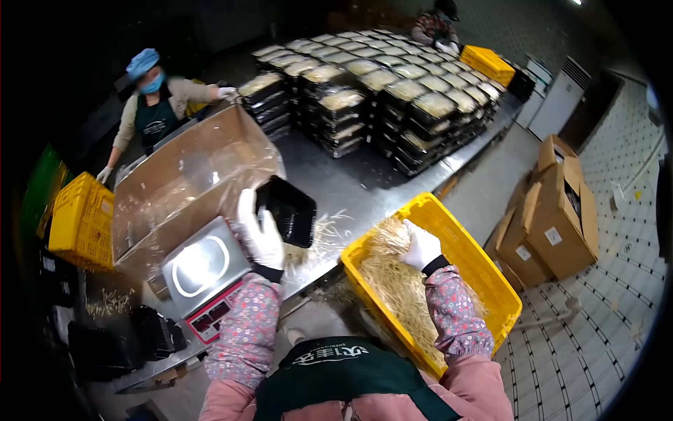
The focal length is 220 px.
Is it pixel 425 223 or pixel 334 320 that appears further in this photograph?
pixel 334 320

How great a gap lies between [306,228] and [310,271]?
0.634 ft

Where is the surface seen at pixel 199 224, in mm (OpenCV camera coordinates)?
(-474, 55, 588)

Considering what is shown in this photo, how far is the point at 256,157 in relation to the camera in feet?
2.777

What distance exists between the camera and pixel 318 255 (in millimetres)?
667

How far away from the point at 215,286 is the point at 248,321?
0.273m

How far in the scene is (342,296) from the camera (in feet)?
4.443

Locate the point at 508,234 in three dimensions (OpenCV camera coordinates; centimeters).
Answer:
(118.9, 19.5, 122.6)

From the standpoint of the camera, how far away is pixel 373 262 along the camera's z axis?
788 millimetres

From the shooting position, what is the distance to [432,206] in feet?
2.366

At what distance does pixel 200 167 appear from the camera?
83.3 centimetres

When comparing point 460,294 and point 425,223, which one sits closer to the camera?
point 460,294

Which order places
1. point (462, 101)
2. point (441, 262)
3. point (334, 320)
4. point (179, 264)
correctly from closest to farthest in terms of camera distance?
point (441, 262), point (179, 264), point (462, 101), point (334, 320)

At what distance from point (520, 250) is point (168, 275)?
1.863 metres

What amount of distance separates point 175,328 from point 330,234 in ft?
2.225

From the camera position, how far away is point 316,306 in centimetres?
129.2

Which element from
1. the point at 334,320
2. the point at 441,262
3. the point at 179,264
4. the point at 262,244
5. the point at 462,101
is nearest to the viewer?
the point at 262,244

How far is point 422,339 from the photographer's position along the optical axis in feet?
1.920

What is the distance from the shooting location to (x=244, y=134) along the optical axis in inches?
33.21

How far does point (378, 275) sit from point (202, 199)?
24.98 inches

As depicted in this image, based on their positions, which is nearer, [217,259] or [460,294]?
[460,294]

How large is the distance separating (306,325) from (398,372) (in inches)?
45.35

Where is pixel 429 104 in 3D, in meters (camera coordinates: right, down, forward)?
(0.284, -0.348, 0.626)
